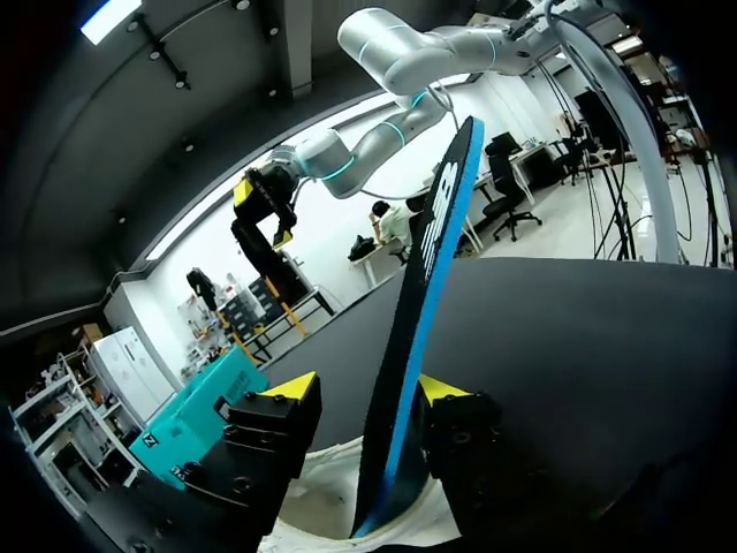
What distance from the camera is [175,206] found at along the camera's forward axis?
7.890 ft

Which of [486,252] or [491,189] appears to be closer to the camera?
[486,252]

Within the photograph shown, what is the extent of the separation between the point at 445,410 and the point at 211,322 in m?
3.675

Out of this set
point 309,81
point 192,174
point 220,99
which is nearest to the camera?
point 220,99

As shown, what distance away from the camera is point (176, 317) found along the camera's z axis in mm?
2844

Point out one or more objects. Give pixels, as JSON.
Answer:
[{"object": "shoe", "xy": [310, 507]}, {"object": "insole", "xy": [422, 323]}]

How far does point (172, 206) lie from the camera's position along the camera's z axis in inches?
94.02

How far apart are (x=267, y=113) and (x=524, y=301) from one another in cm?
352.4

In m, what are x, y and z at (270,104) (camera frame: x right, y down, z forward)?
(-1.307, -2.423, 2.459)

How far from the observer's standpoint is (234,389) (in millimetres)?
493

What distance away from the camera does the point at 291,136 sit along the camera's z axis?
260.7 cm

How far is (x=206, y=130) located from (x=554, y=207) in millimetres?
4670

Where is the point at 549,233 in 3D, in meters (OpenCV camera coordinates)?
(1.917, -0.515, 1.974)

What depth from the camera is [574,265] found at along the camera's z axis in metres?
0.277

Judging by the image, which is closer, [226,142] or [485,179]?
[226,142]

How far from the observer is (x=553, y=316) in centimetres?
23.9

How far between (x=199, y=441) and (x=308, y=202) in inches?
121.40

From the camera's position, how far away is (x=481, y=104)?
3.261 metres
